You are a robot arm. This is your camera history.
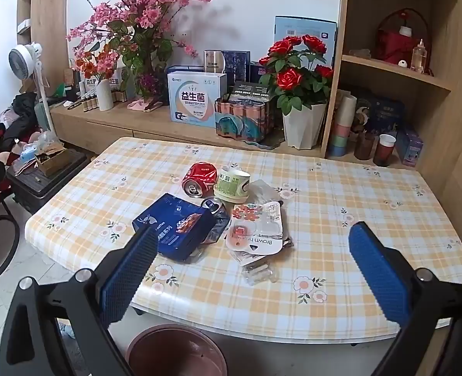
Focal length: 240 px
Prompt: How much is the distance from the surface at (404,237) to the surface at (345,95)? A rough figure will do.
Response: 52 centimeters or so.

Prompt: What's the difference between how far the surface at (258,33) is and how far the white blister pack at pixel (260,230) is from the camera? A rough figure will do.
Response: 49 centimeters behind.

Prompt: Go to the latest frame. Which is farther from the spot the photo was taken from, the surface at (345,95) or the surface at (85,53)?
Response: The surface at (85,53) lies farther out.

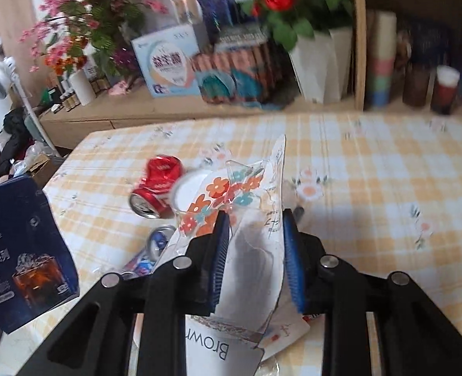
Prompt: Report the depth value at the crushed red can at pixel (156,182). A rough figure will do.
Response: Depth: 35 centimeters.

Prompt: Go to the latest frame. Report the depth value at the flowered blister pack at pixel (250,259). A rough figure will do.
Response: 12 centimeters from the camera.

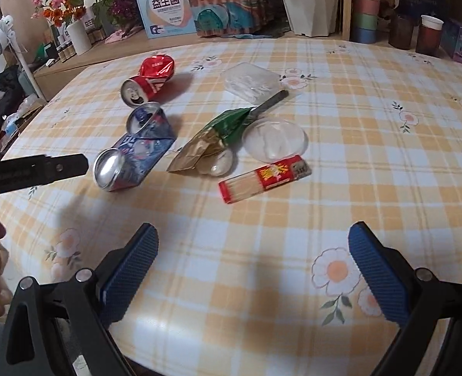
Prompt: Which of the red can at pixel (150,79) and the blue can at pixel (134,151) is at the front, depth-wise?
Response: I'd say the blue can.

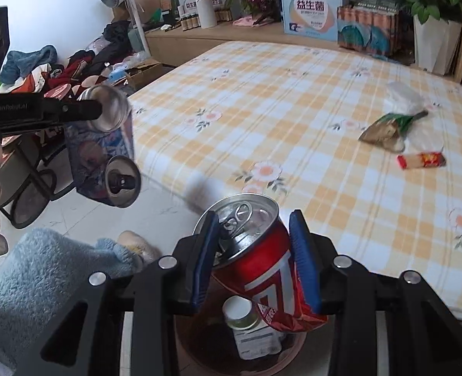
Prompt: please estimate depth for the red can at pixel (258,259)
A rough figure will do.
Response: Its depth is about 10 centimeters.

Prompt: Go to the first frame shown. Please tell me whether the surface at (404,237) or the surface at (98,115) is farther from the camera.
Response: It would be the surface at (98,115).

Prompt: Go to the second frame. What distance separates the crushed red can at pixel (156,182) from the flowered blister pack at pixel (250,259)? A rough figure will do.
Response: approx 26 centimeters

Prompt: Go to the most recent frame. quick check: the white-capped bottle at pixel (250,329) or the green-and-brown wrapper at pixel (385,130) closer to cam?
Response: The green-and-brown wrapper.

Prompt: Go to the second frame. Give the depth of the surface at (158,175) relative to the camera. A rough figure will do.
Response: Roughly 37 centimeters from the viewpoint.

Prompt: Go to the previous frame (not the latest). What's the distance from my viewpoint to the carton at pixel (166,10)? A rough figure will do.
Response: Depth: 63 centimeters.

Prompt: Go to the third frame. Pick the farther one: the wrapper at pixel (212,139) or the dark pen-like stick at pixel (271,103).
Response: The dark pen-like stick lies farther out.

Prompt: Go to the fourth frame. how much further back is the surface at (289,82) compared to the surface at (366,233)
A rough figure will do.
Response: It's 24 centimeters farther away.

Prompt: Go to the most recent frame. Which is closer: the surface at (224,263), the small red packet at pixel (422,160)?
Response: The surface at (224,263) is nearer the lens.

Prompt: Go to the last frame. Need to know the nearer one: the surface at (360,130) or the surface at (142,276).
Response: The surface at (142,276) is closest.

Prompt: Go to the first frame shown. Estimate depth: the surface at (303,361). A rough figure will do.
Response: Its depth is about 65 centimeters.

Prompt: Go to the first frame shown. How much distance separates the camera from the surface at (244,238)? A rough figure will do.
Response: Looks like 46 centimeters.

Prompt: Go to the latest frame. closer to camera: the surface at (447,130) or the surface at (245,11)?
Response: The surface at (447,130) is closest.

